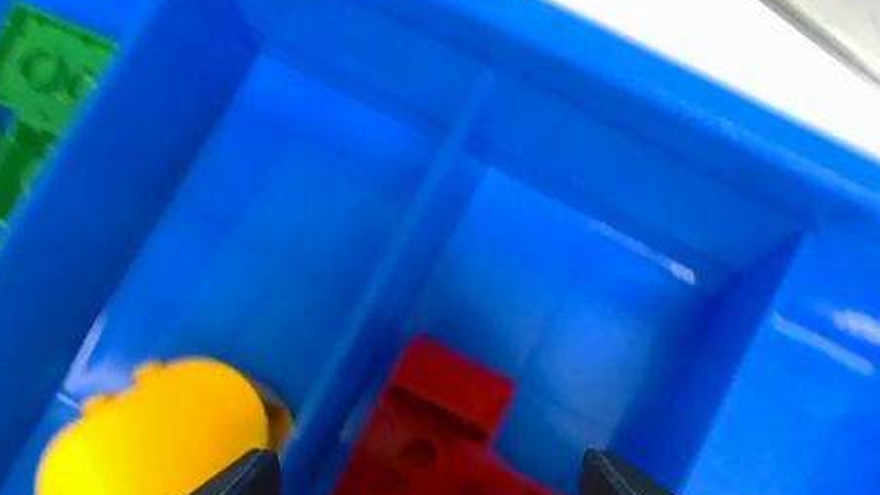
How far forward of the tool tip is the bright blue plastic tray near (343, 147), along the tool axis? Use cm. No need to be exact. 12
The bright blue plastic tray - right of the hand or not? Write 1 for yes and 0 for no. 0
